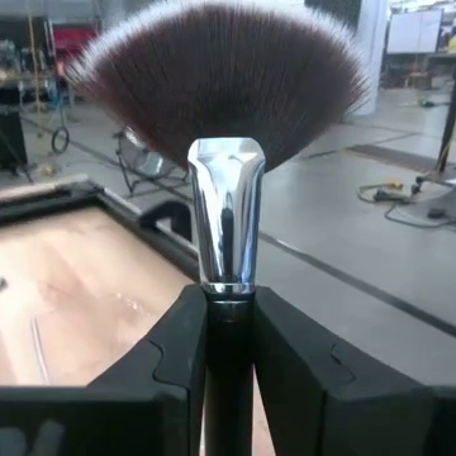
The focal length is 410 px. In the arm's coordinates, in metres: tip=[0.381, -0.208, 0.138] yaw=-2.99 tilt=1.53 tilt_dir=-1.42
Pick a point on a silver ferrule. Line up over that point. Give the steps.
Silver ferrule: pixel (226, 158)
Spot straight below the gripper: (228, 299)
Gap right in the picture ≈ -0.003 m
Gap up in the picture ≈ 0.000 m
Picture right, in the arm's axes = (cos(yaw), sin(yaw)) = (cos(-2.99), sin(-2.99)) = (-0.989, -0.151)
Picture up, in the arm's axes = (-sin(yaw), cos(yaw)) = (0.151, -0.989)
Move = gap right * picture right + gap up * picture up = -0.003 * (-0.989, -0.151) + 0.000 * (0.151, -0.989) = (0.003, 0.000) m
Target = tip + move = (0.381, -0.208) + (0.003, 0.000) = (0.384, -0.208) m
Distance to move = sqrt(0.003^2 + 0.000^2) = 0.003 m
Already lined up (within 0.02 m)? 0.003 < 0.02, so yes
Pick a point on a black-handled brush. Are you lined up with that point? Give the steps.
Black-handled brush: pixel (228, 77)
Spot straight below the gripper: (228, 299)
Gap right in the picture ≈ -0.003 m
Gap up in the picture ≈ 0.007 m
Picture right, in the arm's axes = (cos(yaw), sin(yaw)) = (cos(-2.99), sin(-2.99)) = (-0.989, -0.151)
Picture up, in the arm's axes = (-sin(yaw), cos(yaw)) = (0.151, -0.989)
Move = gap right * picture right + gap up * picture up = -0.003 * (-0.989, -0.151) + 0.007 * (0.151, -0.989) = (0.004, -0.006) m
Target = tip + move = (0.381, -0.208) + (0.004, -0.006) = (0.385, -0.214) m
Distance to move = sqrt(0.004^2 + (-0.006)^2) = 0.007 m
Lined up (within 0.02 m)? 0.007 < 0.02, so yes
